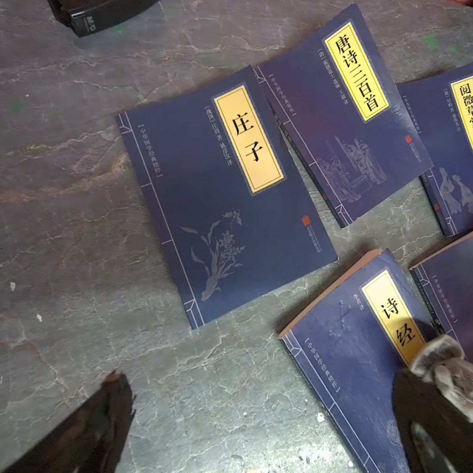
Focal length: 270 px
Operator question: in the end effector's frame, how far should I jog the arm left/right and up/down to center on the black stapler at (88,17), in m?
left: 0.156 m, up: 0.144 m
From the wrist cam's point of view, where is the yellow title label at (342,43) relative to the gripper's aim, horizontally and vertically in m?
right: 0.087 m, up: 0.131 m
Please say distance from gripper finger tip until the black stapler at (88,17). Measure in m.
0.314 m
